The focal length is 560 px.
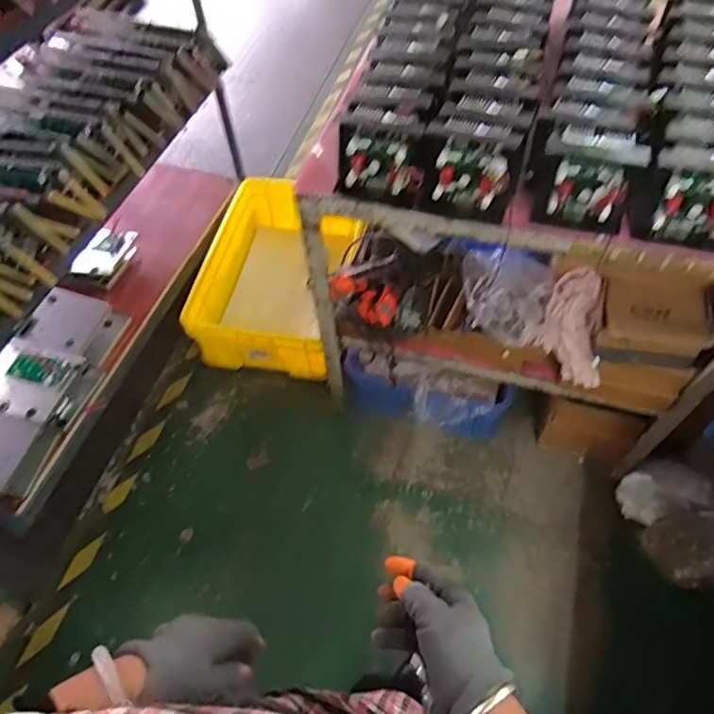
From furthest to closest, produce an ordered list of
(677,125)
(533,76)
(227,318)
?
(227,318), (533,76), (677,125)

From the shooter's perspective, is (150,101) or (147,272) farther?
(147,272)

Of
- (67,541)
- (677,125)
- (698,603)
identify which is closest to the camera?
(677,125)

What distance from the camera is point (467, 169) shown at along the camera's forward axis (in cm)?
82.0

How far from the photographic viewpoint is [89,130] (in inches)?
45.65

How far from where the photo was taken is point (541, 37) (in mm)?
936

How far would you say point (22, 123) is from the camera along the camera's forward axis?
1177mm

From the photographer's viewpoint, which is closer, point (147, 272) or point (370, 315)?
point (370, 315)

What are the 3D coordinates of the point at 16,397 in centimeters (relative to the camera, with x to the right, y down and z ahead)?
(-80.5, 9.5, 131.3)

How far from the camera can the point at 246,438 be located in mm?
1496

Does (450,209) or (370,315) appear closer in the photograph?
(450,209)

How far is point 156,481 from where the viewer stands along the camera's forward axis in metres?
1.429

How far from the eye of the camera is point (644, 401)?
1.100 meters

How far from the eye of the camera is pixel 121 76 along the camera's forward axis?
1.292 m

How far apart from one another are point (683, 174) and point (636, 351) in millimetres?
353

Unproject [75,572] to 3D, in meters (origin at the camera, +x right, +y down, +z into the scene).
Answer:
(-0.668, 0.511, 1.316)

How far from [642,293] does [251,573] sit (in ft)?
3.439

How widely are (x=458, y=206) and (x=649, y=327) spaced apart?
43.7cm

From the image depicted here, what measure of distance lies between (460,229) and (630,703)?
938mm

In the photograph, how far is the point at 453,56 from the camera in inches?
35.56

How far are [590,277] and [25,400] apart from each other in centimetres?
127.5

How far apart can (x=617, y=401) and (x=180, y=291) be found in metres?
1.177

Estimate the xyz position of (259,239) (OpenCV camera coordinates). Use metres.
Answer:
(-0.325, -0.391, 1.845)
